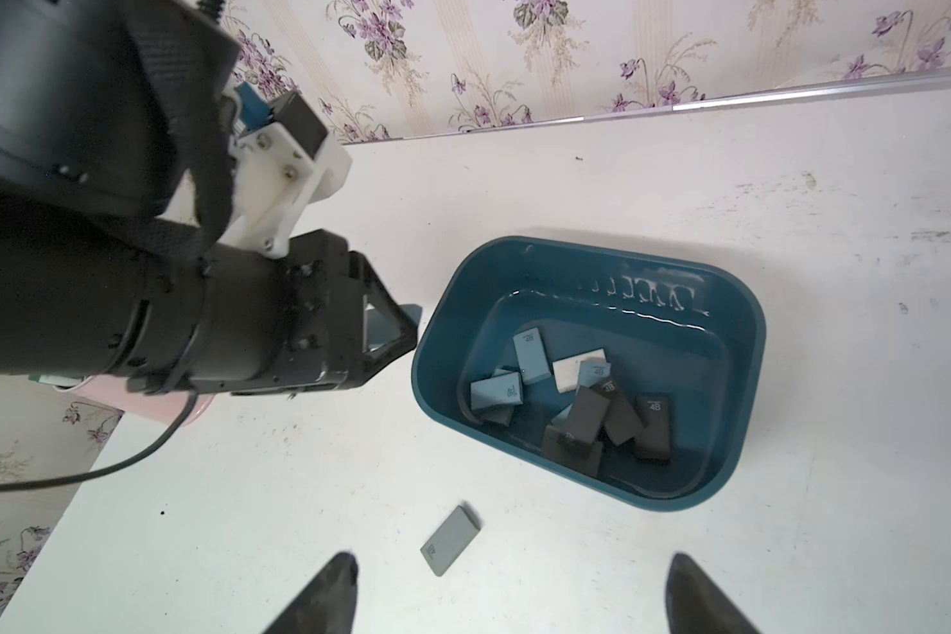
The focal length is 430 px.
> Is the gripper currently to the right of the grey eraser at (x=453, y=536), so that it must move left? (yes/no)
Yes
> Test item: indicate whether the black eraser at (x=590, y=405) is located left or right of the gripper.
right
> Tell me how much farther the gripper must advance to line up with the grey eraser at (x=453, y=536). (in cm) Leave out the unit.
17.7
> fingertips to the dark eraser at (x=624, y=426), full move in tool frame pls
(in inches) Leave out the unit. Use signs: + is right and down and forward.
3.5, 4.4, 7.7
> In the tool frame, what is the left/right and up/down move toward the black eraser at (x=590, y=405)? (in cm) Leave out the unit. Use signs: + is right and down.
6.3, 9.9
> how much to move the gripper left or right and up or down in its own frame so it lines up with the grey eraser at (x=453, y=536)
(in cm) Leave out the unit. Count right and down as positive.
-4.1, 20.1
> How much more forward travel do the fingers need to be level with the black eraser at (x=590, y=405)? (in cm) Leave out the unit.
20.1
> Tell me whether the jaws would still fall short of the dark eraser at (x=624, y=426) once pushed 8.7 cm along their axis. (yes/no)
Yes
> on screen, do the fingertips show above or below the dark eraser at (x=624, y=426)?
Below
